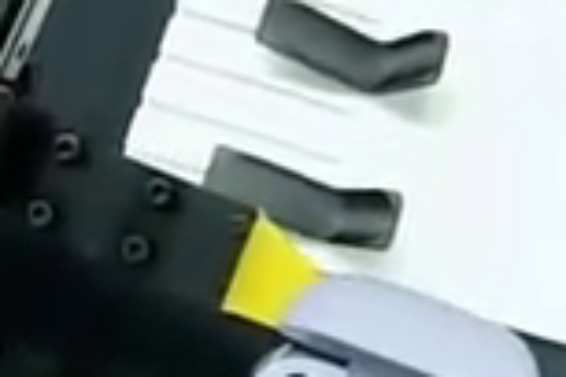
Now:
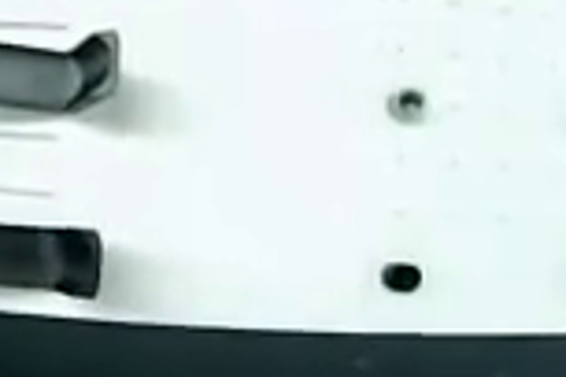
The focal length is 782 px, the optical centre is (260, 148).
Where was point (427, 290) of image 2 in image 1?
out of view
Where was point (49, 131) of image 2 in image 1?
[346, 105]
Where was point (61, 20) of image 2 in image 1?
[373, 14]
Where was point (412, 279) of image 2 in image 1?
out of view
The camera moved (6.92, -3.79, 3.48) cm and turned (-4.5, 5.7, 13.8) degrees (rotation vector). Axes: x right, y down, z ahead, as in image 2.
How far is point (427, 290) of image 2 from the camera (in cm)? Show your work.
In image 1: out of view, so can't triangulate
Estimated depth ≈ 26.8 cm
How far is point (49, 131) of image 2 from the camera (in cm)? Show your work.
In image 1: (346, 105)
Lens distortion: small
With the camera's turn undone = (346, 105) rotated by (4.5, -5.7, -13.8) degrees = (249, 34)
Parallax in x = 249 - 49 = 200 px
Pixels from centre = 249 - 260 = -11 px
Depth = (focal length · move right - pixels from centre · move ahead) / parallax = (782 · 6.92 - (-11) · 3.48) / 200 = (5411.44 - (-38.28)) / 200 = 5449.72 / 200 = 27.2 cm
